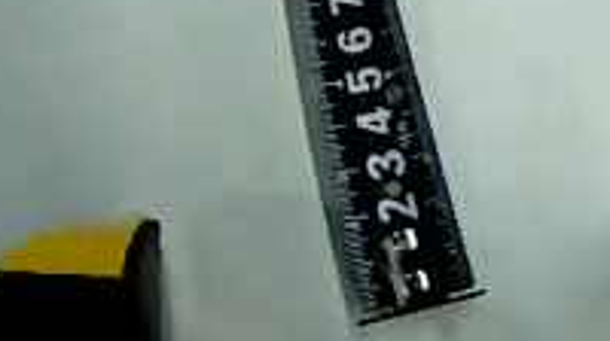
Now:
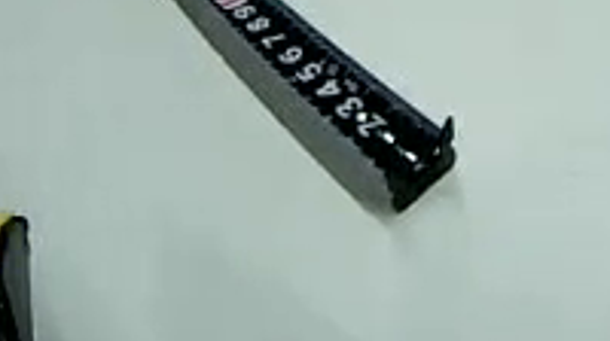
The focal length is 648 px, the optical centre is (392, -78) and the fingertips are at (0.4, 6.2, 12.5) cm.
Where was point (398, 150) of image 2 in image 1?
[406, 267]
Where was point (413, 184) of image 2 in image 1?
[406, 307]
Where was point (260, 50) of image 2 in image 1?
[319, 13]
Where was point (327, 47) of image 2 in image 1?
[403, 53]
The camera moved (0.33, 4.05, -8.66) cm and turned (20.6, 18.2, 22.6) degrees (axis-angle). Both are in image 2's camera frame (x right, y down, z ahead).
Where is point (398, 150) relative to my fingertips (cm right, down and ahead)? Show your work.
Match in image 1: (406, 267)
Lens distortion: large, but it mostly cancels out here
Corrected for the turn = (406, 267) rotated by (-20.6, -18.2, -22.6) degrees = (406, 657)
Parallax in y = 657 - 150 = 507 px
Pixels from centre = 657 - (-78) = 735 px
Depth = (focal length * move down - pixels from centre * move ahead) / parallax = (648 * 4.05 - 735 * (-8.66)) / 507 = (2624.4 - (-6365.1)) / 507 = 8989.5 / 507 = 17.7 cm
Right of the camera ≈ 0.2 cm
Down from the camera ≈ 6.5 cm
From the fingertips = (right, down, depth) - fingertips = (0.2, 6.5, 17.7) - (0.4, 6.2, 12.5) = (-0.2, 0.3, 5.2) cm
Between the fingers? no
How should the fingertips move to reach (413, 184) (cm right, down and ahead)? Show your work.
Match in image 1: (406, 307)
Lens distortion: large, but it mostly cancels out here
Corrected for the turn = (406, 307) rotated by (-20.6, -18.2, -22.6) degrees = (430, 721)
Parallax in y = 721 - 184 = 537 px
Pixels from centre = 721 - (-78) = 799 px
Depth = (focal length * move down - pixels from centre * move ahead) / parallax = (648 * 4.05 - 799 * (-8.66)) / 537 = (2624.4 - (-6919.34)) / 537 = 9543.74 / 537 = 17.8 cm
Right of the camera ≈ 0.6 cm
Down from the camera ≈ 7.6 cm
From the fingertips = (right, down, depth) - fingertips = (0.6, 7.6, 17.8) - (0.4, 6.2, 12.5) = (0.2, 1.4, 5.3) cm
Between the fingers? no
